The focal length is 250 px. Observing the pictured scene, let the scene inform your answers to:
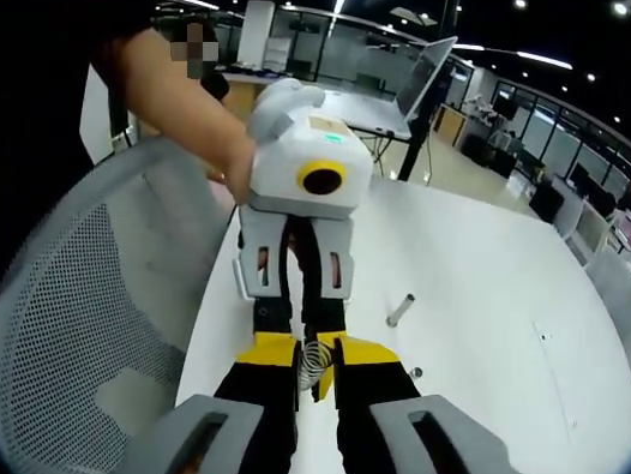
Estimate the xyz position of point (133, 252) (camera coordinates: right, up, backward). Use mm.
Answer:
(-185, -18, -211)

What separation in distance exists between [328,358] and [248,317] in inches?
6.29

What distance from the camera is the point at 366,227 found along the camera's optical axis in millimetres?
456

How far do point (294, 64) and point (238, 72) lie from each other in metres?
3.728

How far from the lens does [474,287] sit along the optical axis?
0.388 m

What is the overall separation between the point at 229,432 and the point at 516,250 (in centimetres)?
73.4

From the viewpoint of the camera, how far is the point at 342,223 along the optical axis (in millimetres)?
181

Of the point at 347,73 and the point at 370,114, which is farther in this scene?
the point at 347,73

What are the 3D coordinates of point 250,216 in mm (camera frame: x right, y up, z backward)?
(-43, 13, -162)

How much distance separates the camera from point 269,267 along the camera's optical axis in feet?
0.512

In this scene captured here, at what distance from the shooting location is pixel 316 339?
0.148 m

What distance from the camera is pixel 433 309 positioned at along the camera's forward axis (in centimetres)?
33.7

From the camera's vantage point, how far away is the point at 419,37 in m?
3.899

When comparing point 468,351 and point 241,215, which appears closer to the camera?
point 241,215

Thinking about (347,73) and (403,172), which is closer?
(403,172)

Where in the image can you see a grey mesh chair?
(96, 306)

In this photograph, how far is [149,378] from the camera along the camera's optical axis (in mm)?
188

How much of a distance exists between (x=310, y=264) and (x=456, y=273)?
34.8 cm
